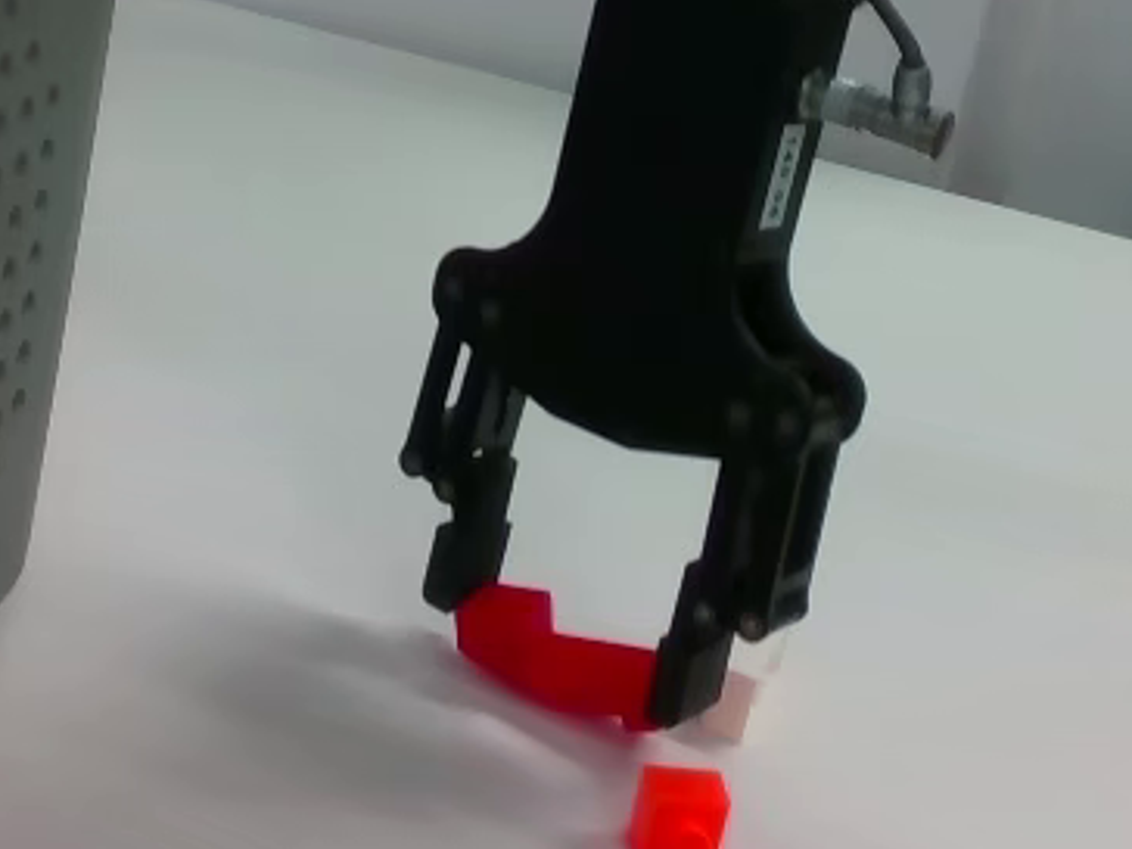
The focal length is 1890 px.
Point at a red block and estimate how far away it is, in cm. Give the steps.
Pixel: (545, 657)
Opposite edges: (460, 607), (644, 704)
Size in the image = sqrt((644 - 460)^2 + (704 - 607)^2) = 208 px
Real size: about 4.4 cm
Distance = focal length * real size / size in the image = 1890 * 4.4 / 208 = 40.0 cm
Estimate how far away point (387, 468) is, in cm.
48.3
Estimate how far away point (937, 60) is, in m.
0.851
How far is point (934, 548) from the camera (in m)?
0.494
